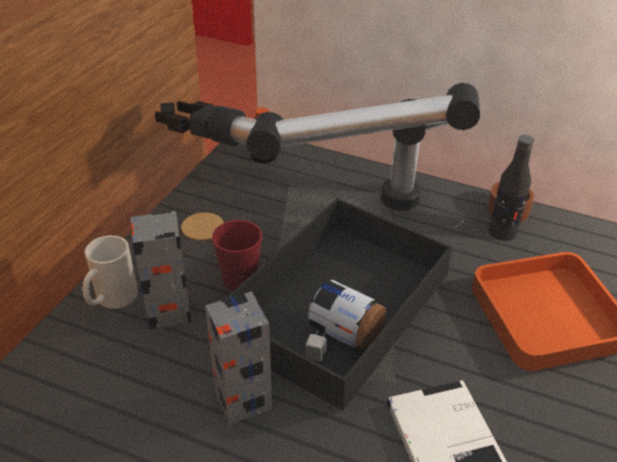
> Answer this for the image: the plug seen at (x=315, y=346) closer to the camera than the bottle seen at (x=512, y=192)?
yes
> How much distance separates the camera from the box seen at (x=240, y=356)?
97.9 cm
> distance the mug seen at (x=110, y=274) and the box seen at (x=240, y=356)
34.5 cm
